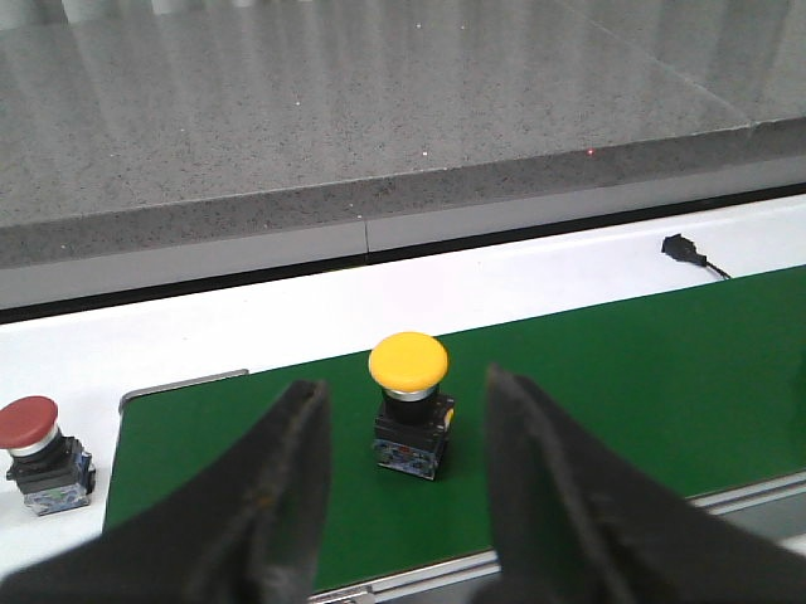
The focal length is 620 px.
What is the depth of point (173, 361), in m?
0.51
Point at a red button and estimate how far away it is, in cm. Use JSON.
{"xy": [29, 418], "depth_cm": 37.3}
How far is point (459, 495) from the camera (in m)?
0.32
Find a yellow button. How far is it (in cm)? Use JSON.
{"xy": [409, 361], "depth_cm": 29.6}
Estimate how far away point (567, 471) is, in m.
0.08
